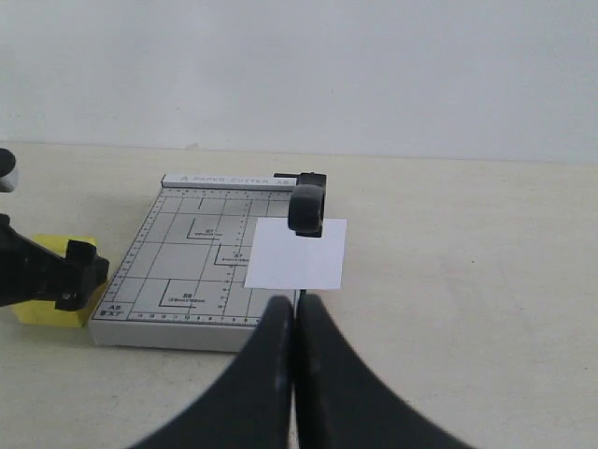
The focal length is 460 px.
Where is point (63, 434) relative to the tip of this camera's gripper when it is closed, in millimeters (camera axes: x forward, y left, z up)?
(232, 178, -142)

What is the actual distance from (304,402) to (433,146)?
24.73 inches

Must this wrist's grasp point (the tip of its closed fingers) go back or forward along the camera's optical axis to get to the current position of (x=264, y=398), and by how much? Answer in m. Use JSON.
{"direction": "back", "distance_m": 0.048}

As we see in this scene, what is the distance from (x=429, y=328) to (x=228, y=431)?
40.0 centimetres

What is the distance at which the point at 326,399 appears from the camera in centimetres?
7.2

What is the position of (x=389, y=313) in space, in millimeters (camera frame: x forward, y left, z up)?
(446, -88, -105)

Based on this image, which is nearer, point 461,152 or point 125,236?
point 125,236

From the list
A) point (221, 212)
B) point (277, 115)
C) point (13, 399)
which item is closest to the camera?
point (13, 399)

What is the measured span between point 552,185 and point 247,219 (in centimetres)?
41.7

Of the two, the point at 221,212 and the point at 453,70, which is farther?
the point at 453,70

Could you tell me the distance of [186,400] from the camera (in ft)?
1.227

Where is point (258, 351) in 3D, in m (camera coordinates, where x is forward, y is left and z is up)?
(0.087, 0.007, -0.028)

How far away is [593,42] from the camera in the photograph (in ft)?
1.868

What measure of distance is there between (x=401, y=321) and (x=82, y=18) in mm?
545

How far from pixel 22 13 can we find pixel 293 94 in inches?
14.58

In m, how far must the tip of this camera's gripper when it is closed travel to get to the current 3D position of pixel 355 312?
0.340

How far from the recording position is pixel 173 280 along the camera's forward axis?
1.412 feet

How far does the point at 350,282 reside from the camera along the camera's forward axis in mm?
479

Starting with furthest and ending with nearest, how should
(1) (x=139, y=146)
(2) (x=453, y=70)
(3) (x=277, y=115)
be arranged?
(1) (x=139, y=146), (3) (x=277, y=115), (2) (x=453, y=70)

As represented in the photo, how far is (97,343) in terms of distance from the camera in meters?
0.418

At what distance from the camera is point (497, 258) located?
508 millimetres

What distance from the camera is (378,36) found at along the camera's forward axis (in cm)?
58.7

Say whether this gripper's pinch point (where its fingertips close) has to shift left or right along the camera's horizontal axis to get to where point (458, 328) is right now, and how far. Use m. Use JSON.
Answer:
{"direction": "right", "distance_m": 0.149}

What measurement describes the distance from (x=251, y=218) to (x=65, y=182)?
0.301 metres

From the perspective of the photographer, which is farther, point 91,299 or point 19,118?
point 19,118

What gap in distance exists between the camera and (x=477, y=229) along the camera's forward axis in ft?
1.801

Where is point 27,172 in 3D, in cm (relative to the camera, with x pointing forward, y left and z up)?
(65.7, 38.2, 4.5)
